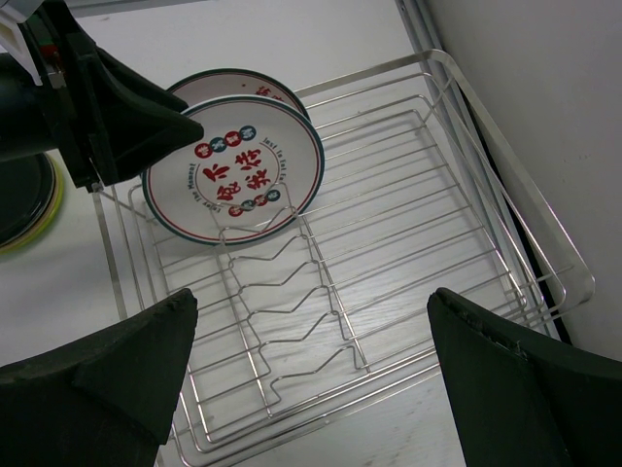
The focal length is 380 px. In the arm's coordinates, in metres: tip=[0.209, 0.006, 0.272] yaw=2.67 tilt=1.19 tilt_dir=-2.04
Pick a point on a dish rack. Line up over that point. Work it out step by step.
Dish rack: at (314, 328)
Spot straight below the gripper: (311, 348)
Gap right in the picture: about 0.003 m
Gap up in the picture: about 0.022 m
Picture right, in the arm's axes = (cos(yaw), sin(yaw)) = (cos(2.67), sin(2.67)) = (-0.891, 0.454)
Picture up, in the arm's axes = (-sin(yaw), cos(yaw)) = (-0.454, -0.891)
Move = gap right * picture right + gap up * picture up = 0.003 * (-0.891, 0.454) + 0.022 * (-0.454, -0.891) = (-0.013, -0.018) m
New position = tip + move = (0.209, 0.006) + (-0.013, -0.018) = (0.196, -0.012) m
Distance to move = sqrt((-0.013)^2 + (-0.018)^2) = 0.022 m
Already lined up (within 0.02 m)? 0.022 >= 0.02, so no
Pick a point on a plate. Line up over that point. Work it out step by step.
Plate: at (227, 189)
Spot straight below the gripper: (311, 348)
Gap right in the picture: about -0.085 m
Gap up in the picture: about 0.151 m
Picture right, in the arm's axes = (cos(yaw), sin(yaw)) = (cos(2.67), sin(2.67)) = (-0.891, 0.454)
Picture up, in the arm's axes = (-sin(yaw), cos(yaw)) = (-0.454, -0.891)
Move = gap right * picture right + gap up * picture up = -0.085 * (-0.891, 0.454) + 0.151 * (-0.454, -0.891) = (0.007, -0.173) m
New position = tip + move = (0.209, 0.006) + (0.007, -0.173) = (0.216, -0.167) m
Distance to move = sqrt(0.007^2 + (-0.173)^2) = 0.173 m
Already lined up (within 0.02 m)? 0.173 >= 0.02, so no
